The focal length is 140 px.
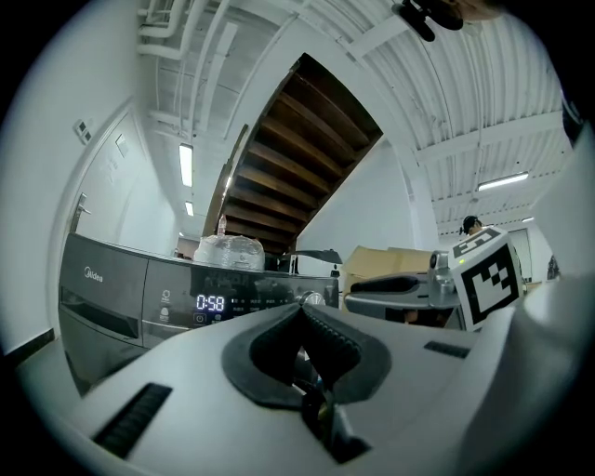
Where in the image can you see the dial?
[314, 300]

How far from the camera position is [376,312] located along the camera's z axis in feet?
0.417

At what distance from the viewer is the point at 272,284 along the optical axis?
0.233 metres

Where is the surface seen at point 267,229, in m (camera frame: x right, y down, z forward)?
(-0.488, -0.115, 2.189)

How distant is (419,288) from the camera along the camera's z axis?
0.120m

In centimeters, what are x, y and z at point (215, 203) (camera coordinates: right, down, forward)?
(-111.1, -44.7, 169.9)

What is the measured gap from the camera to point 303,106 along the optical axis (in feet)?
3.536

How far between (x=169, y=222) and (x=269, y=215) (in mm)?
3177

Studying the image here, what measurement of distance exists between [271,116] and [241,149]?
44.1 centimetres

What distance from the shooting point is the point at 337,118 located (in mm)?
1183

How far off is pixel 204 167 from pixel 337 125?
2.315 metres

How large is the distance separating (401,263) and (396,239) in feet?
2.232

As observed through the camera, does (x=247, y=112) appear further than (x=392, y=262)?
Yes

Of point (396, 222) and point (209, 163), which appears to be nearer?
point (396, 222)

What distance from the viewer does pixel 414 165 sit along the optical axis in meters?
1.524

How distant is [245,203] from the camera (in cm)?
172.9

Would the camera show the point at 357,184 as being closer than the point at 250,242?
No

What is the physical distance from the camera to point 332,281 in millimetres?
322
